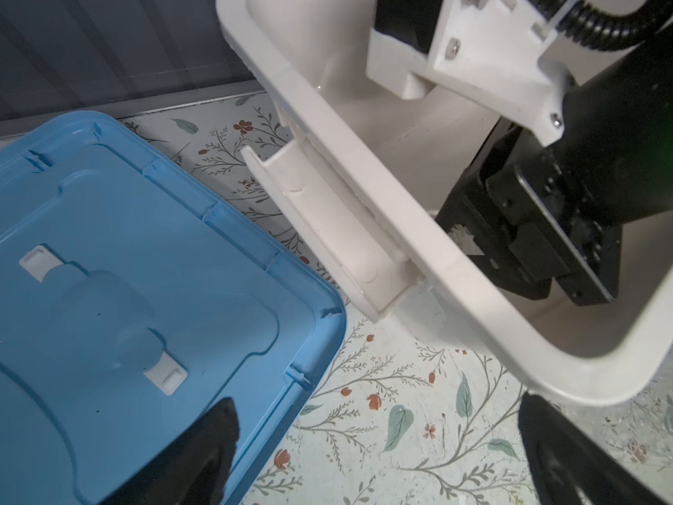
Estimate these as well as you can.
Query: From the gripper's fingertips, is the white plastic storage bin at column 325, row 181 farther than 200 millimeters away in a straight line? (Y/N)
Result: N
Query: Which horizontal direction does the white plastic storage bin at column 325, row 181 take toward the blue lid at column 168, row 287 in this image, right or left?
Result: Left
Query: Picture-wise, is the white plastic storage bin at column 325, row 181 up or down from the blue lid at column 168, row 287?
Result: Up
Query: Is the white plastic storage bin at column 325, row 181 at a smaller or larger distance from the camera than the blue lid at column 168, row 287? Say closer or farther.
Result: Closer
